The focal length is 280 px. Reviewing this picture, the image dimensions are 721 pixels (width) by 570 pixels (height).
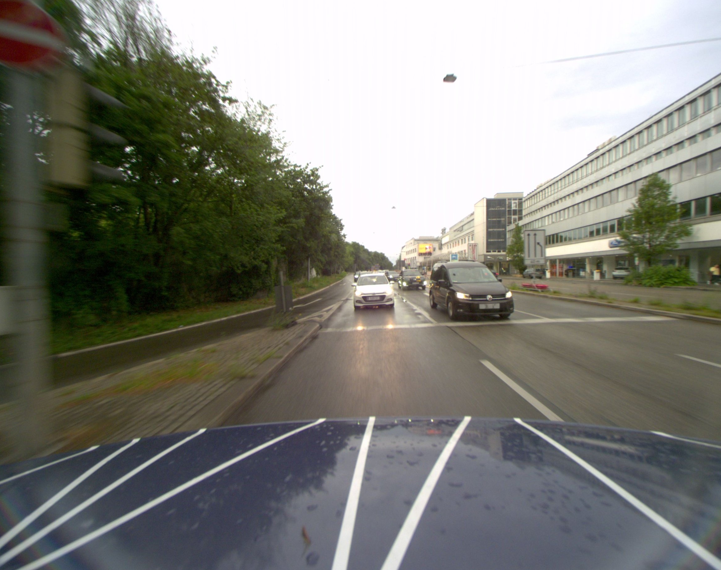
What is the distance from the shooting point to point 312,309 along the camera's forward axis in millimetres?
14240

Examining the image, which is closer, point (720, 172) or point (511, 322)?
point (511, 322)

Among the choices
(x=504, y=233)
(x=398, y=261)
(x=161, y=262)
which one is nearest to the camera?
(x=161, y=262)

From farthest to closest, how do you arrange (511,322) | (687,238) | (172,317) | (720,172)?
(687,238), (720,172), (172,317), (511,322)

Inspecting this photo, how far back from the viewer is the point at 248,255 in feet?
55.2

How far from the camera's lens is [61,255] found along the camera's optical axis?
7.90 m

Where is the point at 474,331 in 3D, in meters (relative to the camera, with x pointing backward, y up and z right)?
(-7.16, -1.19, 2.95)

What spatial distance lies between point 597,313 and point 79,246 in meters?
15.8

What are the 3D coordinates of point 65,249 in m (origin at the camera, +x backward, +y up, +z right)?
(-7.97, 0.98, -7.94)

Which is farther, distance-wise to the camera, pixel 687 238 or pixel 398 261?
pixel 398 261

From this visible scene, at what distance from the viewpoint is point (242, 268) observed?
55.7ft

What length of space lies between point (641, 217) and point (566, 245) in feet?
65.7

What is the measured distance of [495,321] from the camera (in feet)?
26.8

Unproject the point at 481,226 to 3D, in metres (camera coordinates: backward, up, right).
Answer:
(-70.01, 14.92, 30.77)

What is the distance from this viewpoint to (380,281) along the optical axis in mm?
13320

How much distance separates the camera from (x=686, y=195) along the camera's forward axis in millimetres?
22772

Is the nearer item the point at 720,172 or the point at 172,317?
the point at 172,317

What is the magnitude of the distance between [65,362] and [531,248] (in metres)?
19.3

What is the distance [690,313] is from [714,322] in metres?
1.35

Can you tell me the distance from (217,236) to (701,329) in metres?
16.4

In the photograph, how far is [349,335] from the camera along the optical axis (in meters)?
7.55

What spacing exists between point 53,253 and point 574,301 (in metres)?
17.3

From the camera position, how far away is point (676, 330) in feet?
21.4
